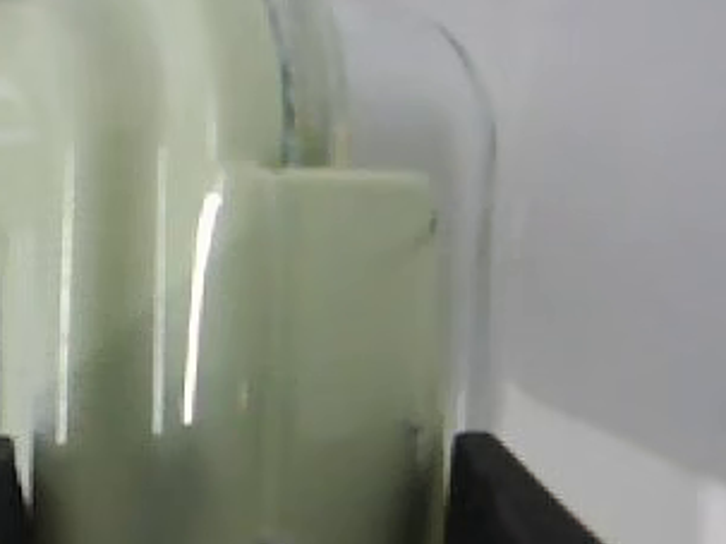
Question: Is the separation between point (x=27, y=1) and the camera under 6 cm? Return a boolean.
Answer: false

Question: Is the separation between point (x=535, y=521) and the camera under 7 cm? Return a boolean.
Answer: false

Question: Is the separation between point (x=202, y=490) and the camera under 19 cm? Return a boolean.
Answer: true

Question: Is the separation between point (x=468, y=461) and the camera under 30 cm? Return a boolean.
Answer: true

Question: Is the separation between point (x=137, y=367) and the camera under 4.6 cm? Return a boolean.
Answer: false

